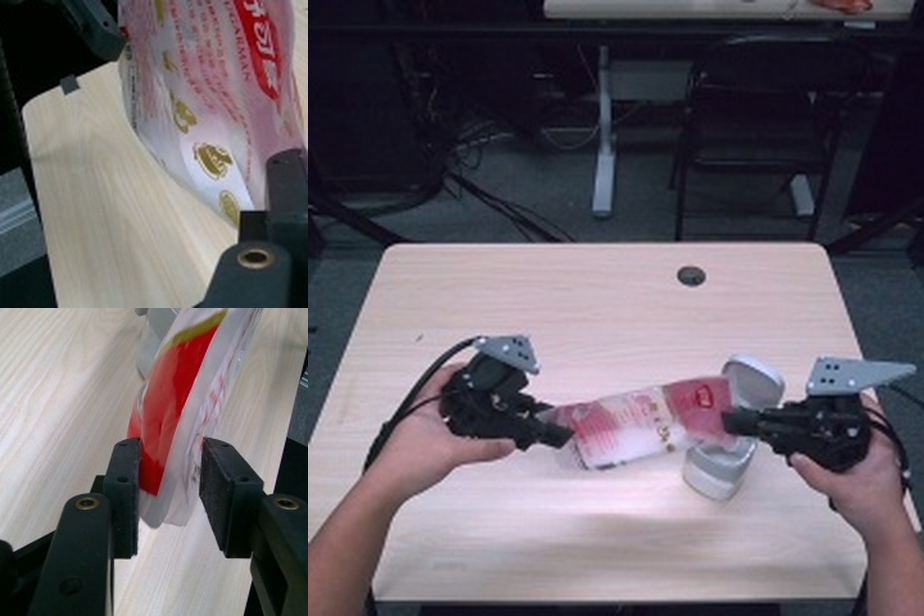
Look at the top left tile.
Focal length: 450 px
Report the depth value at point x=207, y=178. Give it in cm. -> I'd say 18.9 centimeters.
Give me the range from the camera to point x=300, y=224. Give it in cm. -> It's roughly 7.5 centimeters from the lens.
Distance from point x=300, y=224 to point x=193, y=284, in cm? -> It's about 25.2 centimeters.
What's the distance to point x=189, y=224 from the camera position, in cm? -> I'd say 35.9 centimeters.
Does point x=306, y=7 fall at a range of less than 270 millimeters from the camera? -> no
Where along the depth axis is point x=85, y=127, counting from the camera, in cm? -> 53.5 centimeters from the camera.
